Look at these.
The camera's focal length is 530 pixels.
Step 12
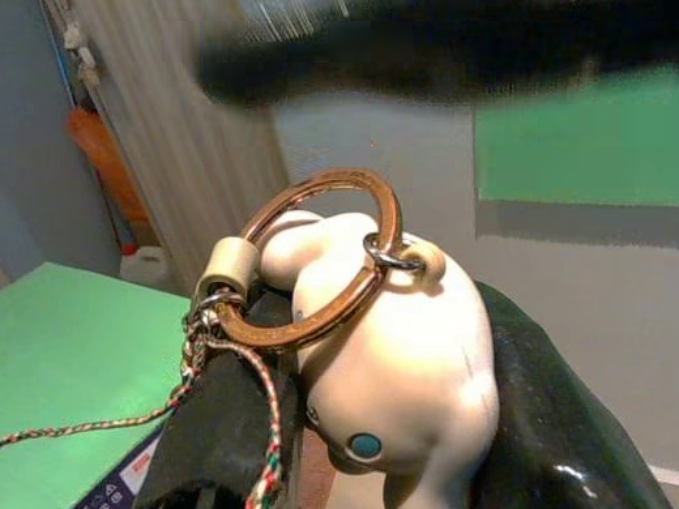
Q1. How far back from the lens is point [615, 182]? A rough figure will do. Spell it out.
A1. Fifty-nine centimetres

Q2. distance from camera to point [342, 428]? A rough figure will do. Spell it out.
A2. Seven centimetres

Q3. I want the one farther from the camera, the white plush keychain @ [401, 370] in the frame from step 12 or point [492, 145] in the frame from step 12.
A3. Point [492, 145] in the frame from step 12

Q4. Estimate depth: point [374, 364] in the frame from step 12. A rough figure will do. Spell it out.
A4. Six centimetres

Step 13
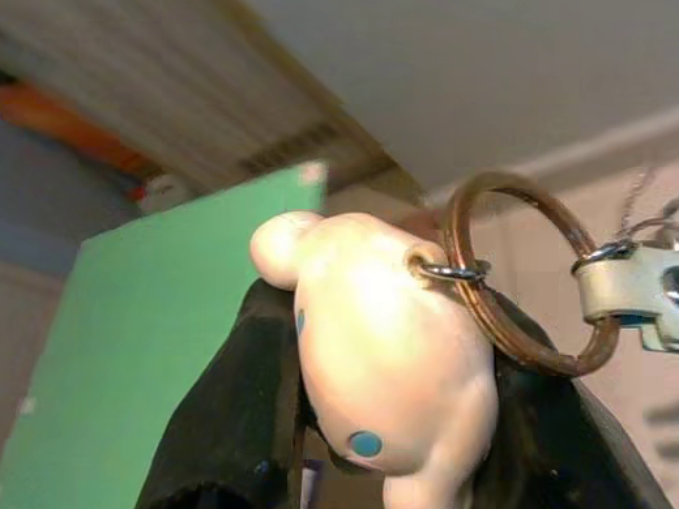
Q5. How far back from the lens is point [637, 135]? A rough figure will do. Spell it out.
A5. Eighty-five centimetres

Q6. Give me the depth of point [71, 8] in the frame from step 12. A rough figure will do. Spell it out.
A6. Ninety-five centimetres

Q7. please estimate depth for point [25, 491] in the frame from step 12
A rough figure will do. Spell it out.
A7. Forty-five centimetres

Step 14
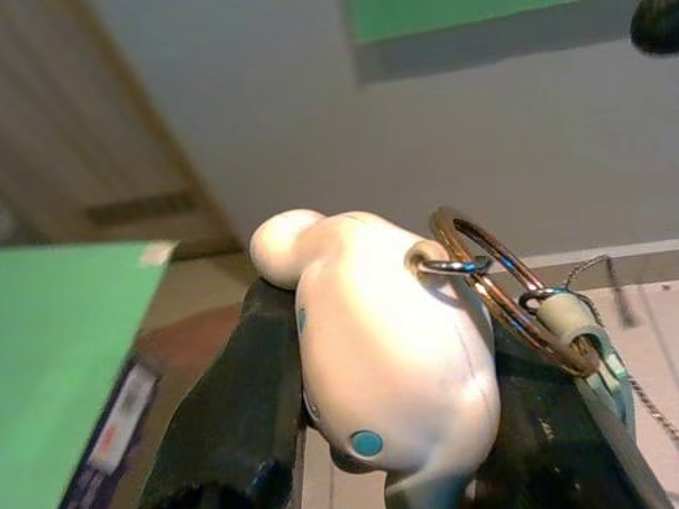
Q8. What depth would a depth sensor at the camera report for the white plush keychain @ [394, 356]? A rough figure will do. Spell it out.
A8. Six centimetres

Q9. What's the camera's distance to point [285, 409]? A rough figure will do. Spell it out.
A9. Six centimetres

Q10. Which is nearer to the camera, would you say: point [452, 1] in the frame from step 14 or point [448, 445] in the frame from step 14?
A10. Point [448, 445] in the frame from step 14

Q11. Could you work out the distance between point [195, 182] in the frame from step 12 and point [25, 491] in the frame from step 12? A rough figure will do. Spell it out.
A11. Seventy-two centimetres

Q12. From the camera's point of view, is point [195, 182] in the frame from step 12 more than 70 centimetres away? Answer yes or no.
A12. Yes

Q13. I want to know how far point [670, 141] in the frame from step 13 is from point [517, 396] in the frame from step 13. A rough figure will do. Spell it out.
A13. Ninety-six centimetres

